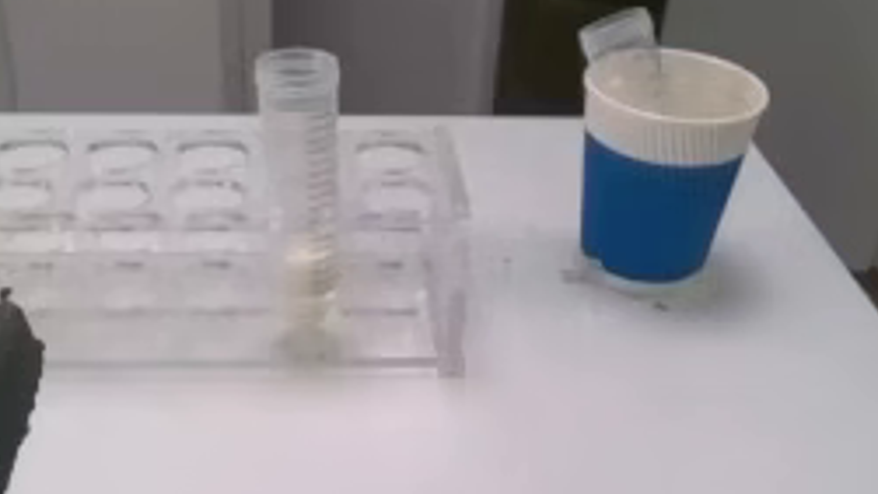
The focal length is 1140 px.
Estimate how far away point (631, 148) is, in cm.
47.4
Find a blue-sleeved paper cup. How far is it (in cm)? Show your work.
Pixel: (673, 99)
Endpoints: (671, 283), (677, 51)
Span in pixels = √((677 − 671)² + (283 − 51)²) = 232 px
Real span ≈ 10.3 cm
Depth = focal length × real span ÷ span in pixels = 1140 × 10.3 ÷ 232 = 50.6 cm
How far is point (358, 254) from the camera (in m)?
0.446
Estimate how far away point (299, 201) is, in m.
0.430
